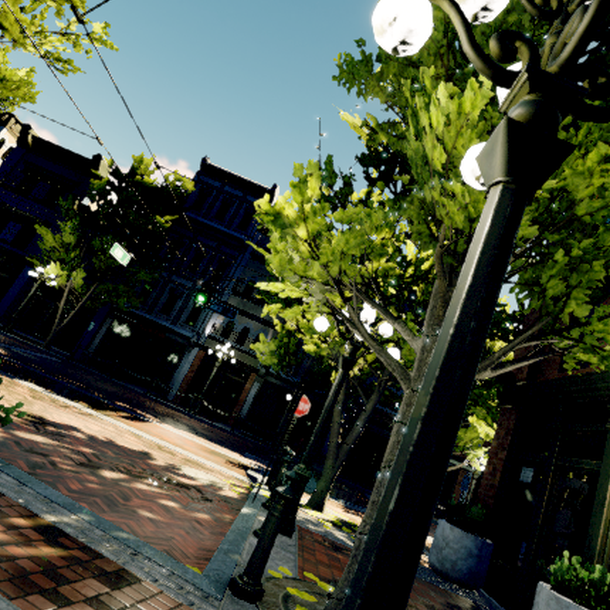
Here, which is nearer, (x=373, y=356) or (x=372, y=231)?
(x=372, y=231)

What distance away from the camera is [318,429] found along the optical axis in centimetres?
696

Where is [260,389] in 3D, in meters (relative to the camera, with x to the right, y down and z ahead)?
(-2.42, 4.77, 26.83)

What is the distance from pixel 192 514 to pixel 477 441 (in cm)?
1935

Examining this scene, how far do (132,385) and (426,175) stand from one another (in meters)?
23.7

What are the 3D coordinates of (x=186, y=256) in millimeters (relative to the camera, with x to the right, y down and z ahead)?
(-7217, -3141, 29072)

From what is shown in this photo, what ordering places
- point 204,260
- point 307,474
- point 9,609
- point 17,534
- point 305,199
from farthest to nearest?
point 204,260 > point 307,474 > point 305,199 > point 17,534 > point 9,609

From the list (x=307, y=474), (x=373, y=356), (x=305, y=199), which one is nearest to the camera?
(x=305, y=199)

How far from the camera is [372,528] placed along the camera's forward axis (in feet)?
4.22

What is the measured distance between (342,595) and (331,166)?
27.6ft

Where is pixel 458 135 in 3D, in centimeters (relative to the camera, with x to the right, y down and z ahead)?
(112, -123, 313)

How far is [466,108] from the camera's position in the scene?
295cm

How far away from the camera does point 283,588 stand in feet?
14.6

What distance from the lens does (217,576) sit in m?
4.11

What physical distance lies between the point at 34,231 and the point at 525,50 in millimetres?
32428

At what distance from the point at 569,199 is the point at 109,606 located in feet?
15.9

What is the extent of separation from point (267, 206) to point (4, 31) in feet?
32.6

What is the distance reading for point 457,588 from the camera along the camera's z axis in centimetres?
788

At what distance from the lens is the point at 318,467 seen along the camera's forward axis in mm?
22888

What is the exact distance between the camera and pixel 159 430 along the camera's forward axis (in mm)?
12978

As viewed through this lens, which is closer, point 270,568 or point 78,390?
point 270,568

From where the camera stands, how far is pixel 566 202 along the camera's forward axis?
4120 millimetres

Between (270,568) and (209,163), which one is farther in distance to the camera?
(209,163)
